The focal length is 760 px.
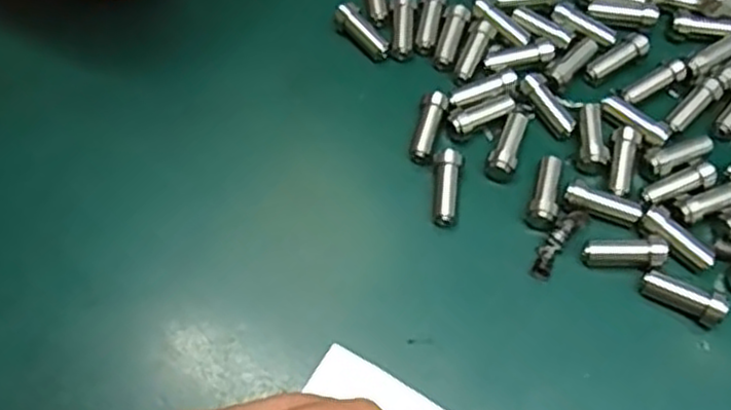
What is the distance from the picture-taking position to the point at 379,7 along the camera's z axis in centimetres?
31.1

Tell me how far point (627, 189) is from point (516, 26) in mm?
81

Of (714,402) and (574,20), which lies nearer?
(714,402)

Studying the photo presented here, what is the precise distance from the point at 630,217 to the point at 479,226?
0.053 m

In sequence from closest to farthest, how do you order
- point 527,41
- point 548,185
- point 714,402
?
point 714,402, point 548,185, point 527,41

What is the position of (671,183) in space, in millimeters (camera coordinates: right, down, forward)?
(109, -8, 271)

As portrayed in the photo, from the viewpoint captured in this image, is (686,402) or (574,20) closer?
(686,402)

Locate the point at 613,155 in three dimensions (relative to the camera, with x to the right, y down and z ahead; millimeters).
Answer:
(90, -18, 277)

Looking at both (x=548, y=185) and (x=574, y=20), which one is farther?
(x=574, y=20)

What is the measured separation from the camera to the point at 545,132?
11.40 inches

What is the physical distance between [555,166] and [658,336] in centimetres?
6.8

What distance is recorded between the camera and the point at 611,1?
307 mm

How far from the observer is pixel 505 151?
27.7 cm

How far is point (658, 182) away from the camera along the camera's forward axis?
10.69 inches

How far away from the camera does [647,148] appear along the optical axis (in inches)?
10.92

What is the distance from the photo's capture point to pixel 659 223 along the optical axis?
0.856 ft

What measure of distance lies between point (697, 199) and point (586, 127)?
0.152 ft

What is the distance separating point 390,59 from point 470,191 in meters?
0.066

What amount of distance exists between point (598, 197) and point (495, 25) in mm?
85

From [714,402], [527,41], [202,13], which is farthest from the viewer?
[202,13]

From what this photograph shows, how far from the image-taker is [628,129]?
27.9cm

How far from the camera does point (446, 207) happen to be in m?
0.266

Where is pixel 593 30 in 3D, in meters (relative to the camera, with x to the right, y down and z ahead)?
(0.091, -0.070, 0.301)
